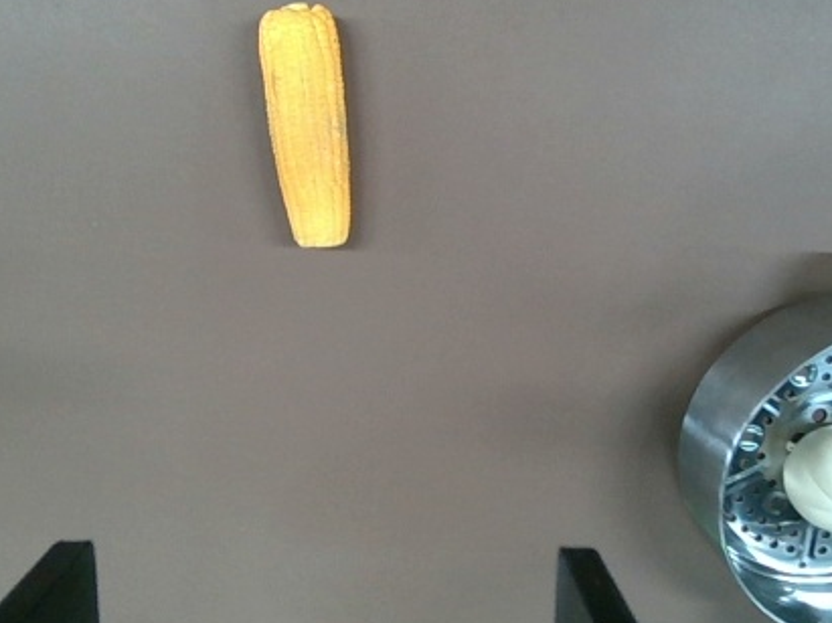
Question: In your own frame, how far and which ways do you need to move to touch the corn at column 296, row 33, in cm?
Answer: left: 4.1, up: 17.3, forward: 33.8

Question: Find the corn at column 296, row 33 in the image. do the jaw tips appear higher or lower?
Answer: lower

